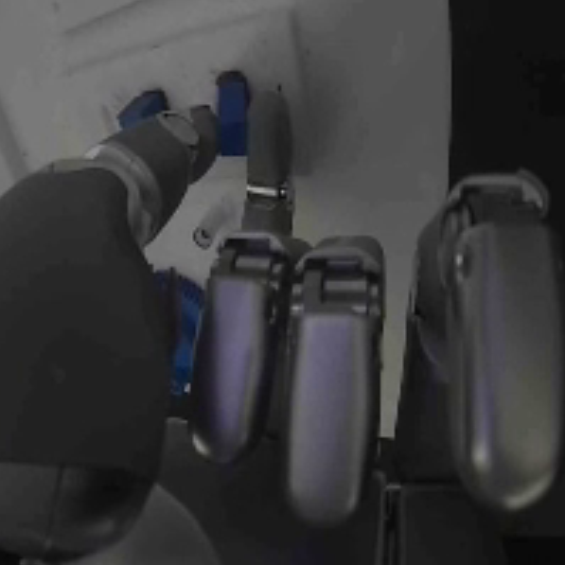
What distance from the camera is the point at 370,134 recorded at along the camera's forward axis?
140 mm

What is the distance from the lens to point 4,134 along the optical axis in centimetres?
17.9

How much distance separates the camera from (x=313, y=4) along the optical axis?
0.12m

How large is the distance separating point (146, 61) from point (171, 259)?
98mm

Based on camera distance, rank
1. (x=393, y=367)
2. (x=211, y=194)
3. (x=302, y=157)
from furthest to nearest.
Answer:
(x=393, y=367), (x=211, y=194), (x=302, y=157)

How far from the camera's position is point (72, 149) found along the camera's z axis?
179 mm

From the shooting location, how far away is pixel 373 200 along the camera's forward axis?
15.5 centimetres

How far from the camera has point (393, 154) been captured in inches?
5.58

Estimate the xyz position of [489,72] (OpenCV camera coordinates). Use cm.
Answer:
(7.6, -5.5, 12.0)

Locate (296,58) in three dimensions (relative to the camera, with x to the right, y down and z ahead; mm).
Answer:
(7, -60, 122)

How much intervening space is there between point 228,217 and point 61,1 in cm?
11.0

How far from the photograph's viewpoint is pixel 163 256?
20.9cm

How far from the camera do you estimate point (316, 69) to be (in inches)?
5.08

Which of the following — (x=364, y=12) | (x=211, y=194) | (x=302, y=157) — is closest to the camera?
(x=364, y=12)

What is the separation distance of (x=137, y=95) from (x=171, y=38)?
0.03 meters

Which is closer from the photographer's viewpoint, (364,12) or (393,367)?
(364,12)

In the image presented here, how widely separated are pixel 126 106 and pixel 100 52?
0.03 m

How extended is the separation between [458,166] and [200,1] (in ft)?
0.36

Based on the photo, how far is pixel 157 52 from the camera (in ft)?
0.42

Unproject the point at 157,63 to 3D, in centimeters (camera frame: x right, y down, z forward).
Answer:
(-4.6, -6.8, 13.1)

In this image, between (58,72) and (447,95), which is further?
(58,72)

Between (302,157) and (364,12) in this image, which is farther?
(302,157)

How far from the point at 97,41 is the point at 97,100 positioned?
22 millimetres
